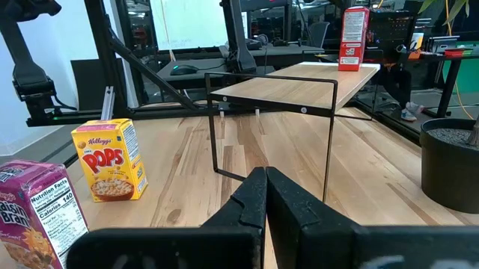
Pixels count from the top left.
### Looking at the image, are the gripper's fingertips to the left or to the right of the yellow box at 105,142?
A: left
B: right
B

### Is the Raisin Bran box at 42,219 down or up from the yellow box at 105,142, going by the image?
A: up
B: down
B

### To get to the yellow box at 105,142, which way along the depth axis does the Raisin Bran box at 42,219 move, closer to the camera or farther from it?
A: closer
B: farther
B

